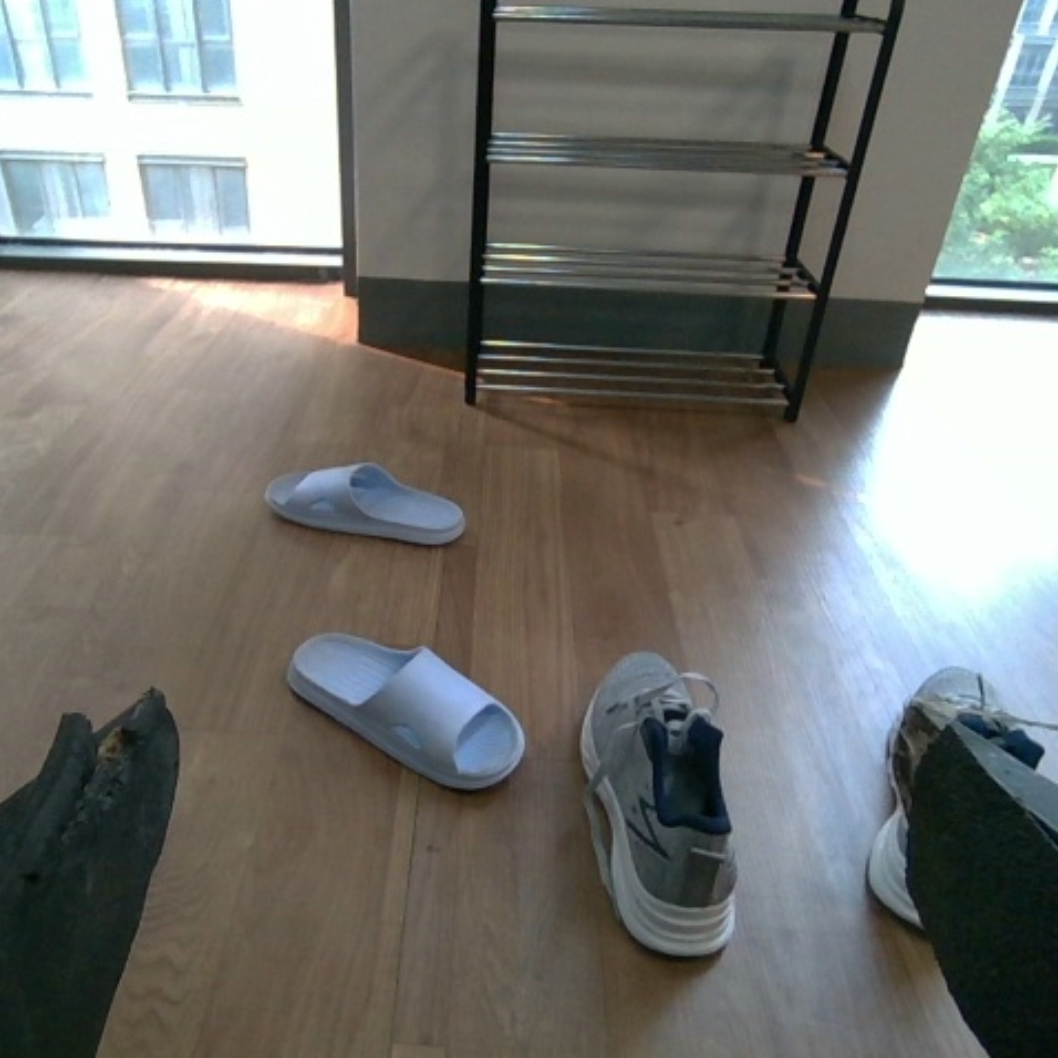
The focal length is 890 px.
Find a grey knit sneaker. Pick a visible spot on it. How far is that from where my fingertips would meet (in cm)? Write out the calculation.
Where the fingertips would meet: at (526, 725), depth: about 10.2 cm
Grey knit sneaker: at (649, 742), depth: about 64.4 cm
Forward = object depth - fingertip depth = 64.4 - 10.2 = 54.2 cm
Right of the fingertips: about 13.8 cm
Down from the fingertips: about 12.7 cm
Total distance = sqrt(forward^2 + right^2 + down^2) = sqrt(54.2^2 + 13.8^2 + 12.7^2) = 57.4 cm
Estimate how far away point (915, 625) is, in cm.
90.6
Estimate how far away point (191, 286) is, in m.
1.838
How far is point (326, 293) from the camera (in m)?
1.796
